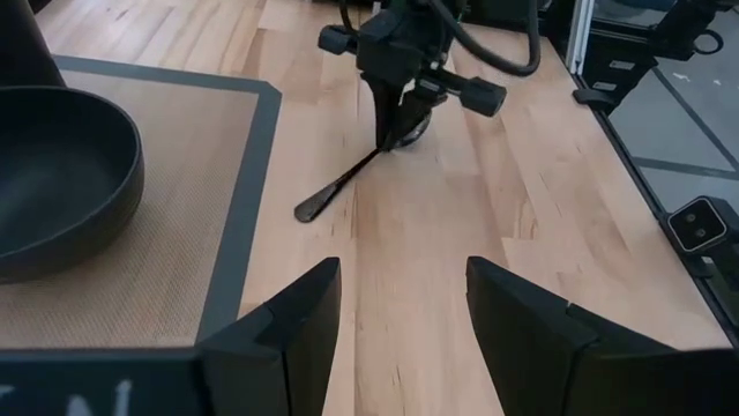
| the spot at pixel column 614, row 72 observed depth | 0.71 m |
| closer to camera (the spot at pixel column 154, row 73 vs the utensil at column 318, row 203) | the utensil at column 318, row 203 |
| more distant of the spot at pixel column 532, row 201 / the spot at pixel column 52, row 245 | the spot at pixel column 532, row 201 |
